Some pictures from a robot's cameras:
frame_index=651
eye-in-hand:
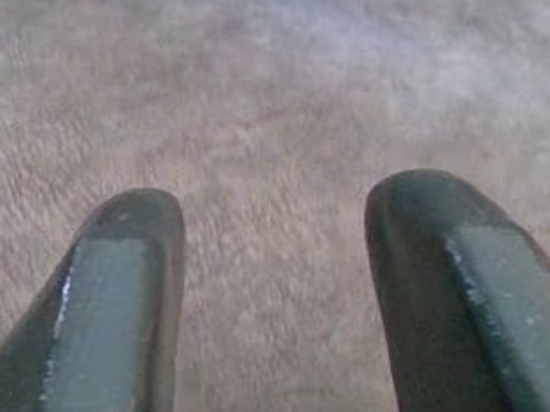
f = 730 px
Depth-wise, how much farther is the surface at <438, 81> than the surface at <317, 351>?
around 10.1 cm

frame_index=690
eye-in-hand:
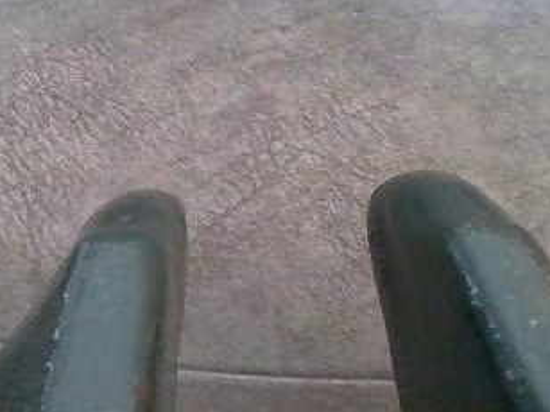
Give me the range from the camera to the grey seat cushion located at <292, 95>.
around 26.3 cm

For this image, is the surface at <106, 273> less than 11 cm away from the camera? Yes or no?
yes

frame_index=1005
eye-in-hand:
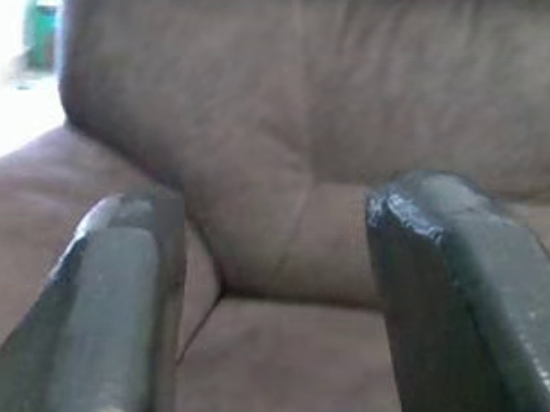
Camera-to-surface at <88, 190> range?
around 67.1 cm

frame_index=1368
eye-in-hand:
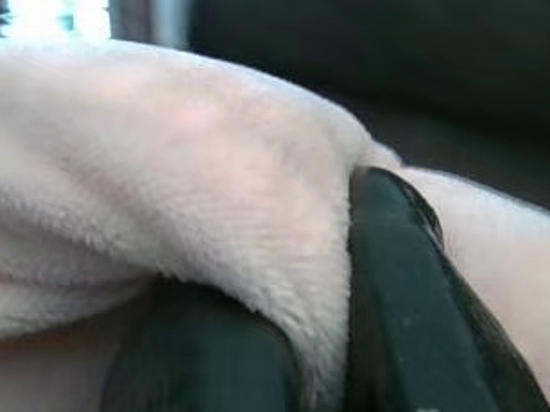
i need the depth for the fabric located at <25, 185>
around 6.7 cm

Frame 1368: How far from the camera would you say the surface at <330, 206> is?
around 7.0 cm

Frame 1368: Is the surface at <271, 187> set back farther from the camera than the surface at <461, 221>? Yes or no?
no

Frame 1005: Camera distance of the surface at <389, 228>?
around 9.0 cm

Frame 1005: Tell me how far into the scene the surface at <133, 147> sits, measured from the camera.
around 72.9 cm

